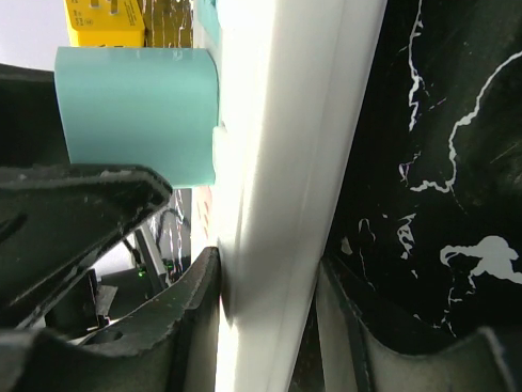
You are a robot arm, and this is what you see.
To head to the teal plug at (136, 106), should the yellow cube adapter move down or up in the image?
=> Down
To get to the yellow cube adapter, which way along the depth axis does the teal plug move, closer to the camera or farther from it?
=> Farther
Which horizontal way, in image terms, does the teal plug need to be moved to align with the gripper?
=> Right
